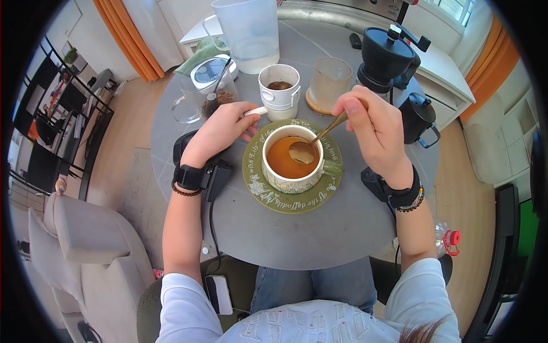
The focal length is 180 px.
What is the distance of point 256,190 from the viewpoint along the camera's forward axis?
0.27 metres

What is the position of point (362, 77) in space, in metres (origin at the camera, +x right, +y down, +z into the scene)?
(0.159, -0.175, 0.259)

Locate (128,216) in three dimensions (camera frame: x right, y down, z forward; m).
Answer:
(-1.037, 0.302, 0.877)

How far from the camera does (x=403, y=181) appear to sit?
170mm

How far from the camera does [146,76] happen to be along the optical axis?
1.07 metres

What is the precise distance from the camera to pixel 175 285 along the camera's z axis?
0.20 metres

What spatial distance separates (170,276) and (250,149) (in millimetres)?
257

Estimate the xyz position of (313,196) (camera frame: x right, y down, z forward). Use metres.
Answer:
(0.057, 0.036, 0.266)

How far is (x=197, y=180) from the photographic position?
0.24 m

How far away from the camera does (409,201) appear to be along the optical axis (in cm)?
18.7

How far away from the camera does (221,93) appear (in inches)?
14.03

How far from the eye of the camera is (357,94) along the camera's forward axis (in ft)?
0.45

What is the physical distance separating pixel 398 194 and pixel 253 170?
0.22 m

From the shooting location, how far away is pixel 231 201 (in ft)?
0.98
